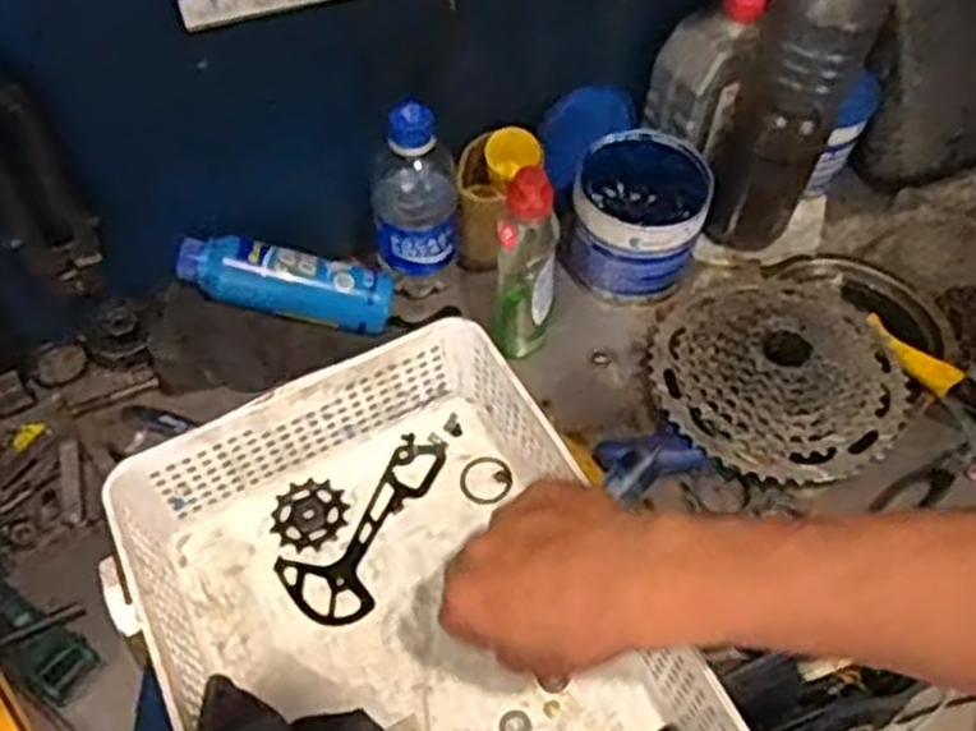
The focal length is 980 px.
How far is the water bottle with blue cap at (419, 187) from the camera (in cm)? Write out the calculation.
Endpoints: (414, 100), (414, 299)
Actual size ≈ 14.8 cm
Apparent size = 299 - 100 = 199 px
Depth = focal length × actual size / apparent size = 980 × 14.8 / 199 = 72.9 cm
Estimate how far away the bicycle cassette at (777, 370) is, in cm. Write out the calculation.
Endpoints: (647, 381), (910, 381)
Actual size ≈ 18.9 cm
Apparent size = 910 - 647 = 263 px
Depth = focal length × actual size / apparent size = 980 × 18.9 / 263 = 70.4 cm
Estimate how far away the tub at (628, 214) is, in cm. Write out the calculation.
Endpoints: (638, 128), (637, 302)
Actual size ≈ 13.7 cm
Apparent size = √((638 - 637)² + (302 - 128)²) = 174 px
Depth = focal length × actual size / apparent size = 980 × 13.7 / 174 = 77.2 cm
